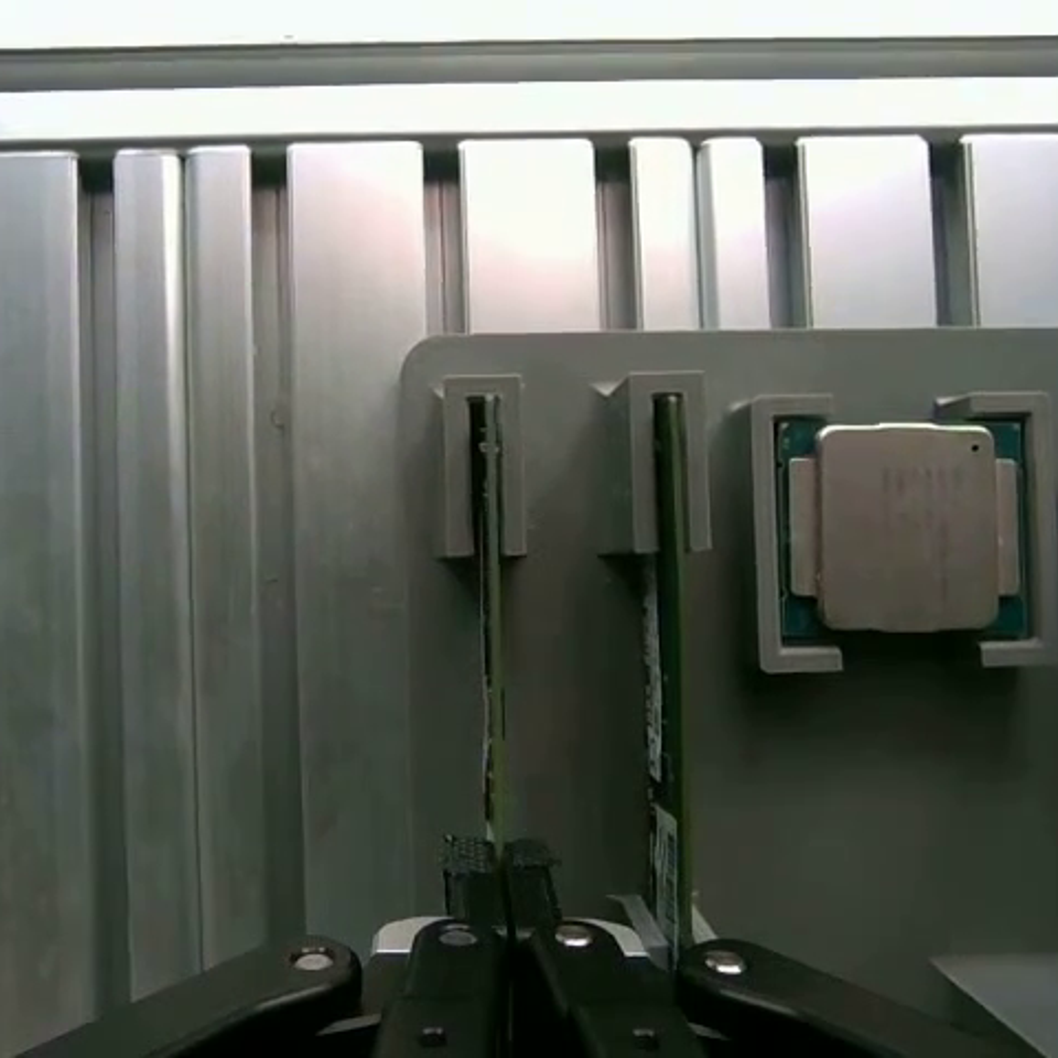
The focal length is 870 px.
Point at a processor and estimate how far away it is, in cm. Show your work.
Location: (902, 527)
Endpoints: (779, 530), (1019, 525)
Span in pixels = √((1019 - 779)² + (530 - 525)²) = 240 px
True span ≈ 5.1 cm
Distance = focal length × true span / span in pixels = 870 × 5.1 / 240 = 18.5 cm
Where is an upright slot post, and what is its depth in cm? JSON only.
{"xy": [479, 468], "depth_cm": 16.7}
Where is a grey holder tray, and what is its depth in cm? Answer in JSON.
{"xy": [854, 862], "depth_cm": 18.9}
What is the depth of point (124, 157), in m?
0.198
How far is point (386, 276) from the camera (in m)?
0.198
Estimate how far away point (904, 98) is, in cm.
20.4
